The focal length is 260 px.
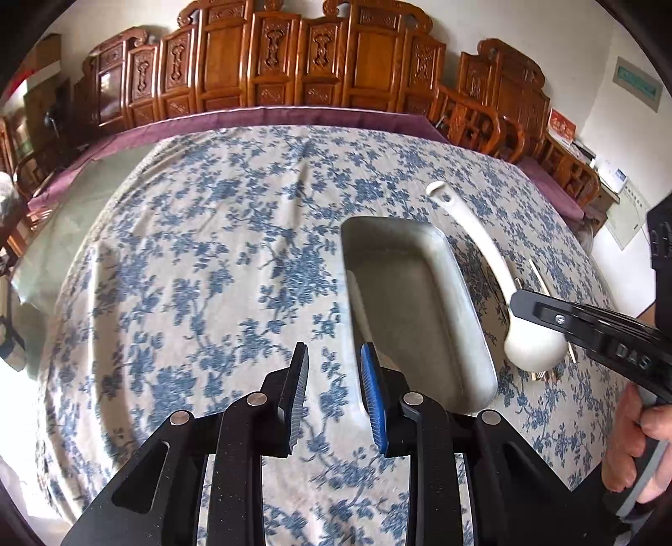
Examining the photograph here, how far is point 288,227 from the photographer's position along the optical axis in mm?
322

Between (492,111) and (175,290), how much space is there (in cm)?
99.0

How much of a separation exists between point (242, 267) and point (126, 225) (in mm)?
237

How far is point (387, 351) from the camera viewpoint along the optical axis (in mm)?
242

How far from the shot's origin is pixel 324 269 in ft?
0.95

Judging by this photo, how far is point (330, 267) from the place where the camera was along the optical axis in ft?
0.96

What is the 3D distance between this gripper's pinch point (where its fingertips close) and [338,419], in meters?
0.11

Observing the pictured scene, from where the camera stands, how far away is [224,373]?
212 millimetres

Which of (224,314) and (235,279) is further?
(235,279)

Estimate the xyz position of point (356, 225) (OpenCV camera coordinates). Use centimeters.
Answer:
(2.3, -6.5, 27.3)

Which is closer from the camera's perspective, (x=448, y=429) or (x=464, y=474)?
(x=448, y=429)

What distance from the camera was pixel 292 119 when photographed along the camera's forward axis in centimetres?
83.4

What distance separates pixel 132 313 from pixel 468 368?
1.199 ft

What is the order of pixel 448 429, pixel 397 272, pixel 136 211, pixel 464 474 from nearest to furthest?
pixel 448 429 < pixel 464 474 < pixel 397 272 < pixel 136 211

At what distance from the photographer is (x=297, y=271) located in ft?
0.94

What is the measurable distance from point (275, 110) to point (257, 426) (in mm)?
1165

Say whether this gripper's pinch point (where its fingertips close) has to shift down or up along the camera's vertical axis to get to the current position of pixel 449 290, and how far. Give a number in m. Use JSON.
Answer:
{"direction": "up", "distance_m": 0.030}

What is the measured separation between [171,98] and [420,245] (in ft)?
4.48

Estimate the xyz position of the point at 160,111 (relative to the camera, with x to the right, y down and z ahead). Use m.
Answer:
(-0.886, -0.882, 0.851)

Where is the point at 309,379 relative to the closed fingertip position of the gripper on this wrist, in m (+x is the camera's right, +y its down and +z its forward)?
(-0.023, 0.048, 0.089)

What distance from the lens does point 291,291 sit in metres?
0.27

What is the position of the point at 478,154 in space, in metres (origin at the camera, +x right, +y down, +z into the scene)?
(0.416, -0.384, 0.599)

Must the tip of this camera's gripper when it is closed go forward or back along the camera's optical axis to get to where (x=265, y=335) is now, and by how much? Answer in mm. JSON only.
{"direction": "forward", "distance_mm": 108}

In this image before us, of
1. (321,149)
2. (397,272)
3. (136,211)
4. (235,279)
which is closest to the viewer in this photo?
(235,279)

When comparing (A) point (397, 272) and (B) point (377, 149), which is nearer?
(A) point (397, 272)

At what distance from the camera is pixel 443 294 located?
0.27 meters

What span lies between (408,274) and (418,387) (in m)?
0.13
